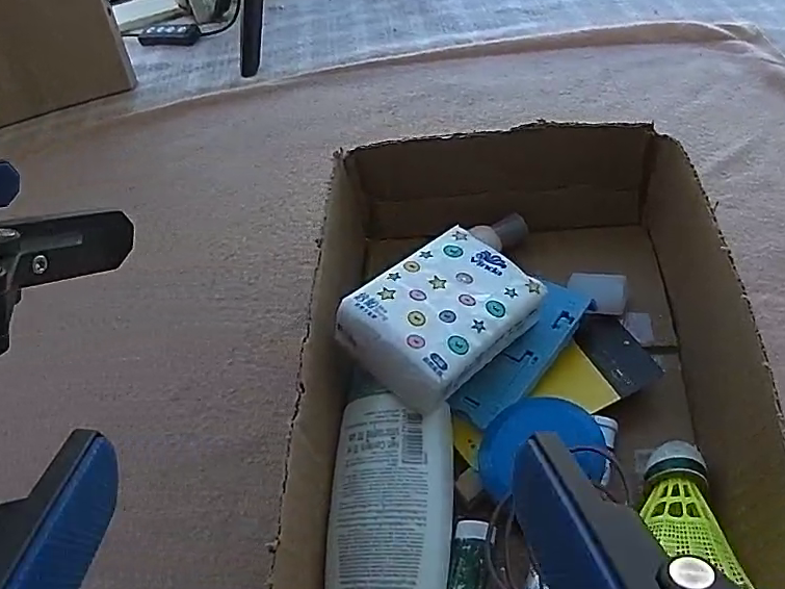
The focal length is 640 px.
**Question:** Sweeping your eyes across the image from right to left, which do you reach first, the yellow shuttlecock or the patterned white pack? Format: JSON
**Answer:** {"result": "the yellow shuttlecock"}

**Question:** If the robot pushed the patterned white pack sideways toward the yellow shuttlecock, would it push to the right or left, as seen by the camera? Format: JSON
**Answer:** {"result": "right"}

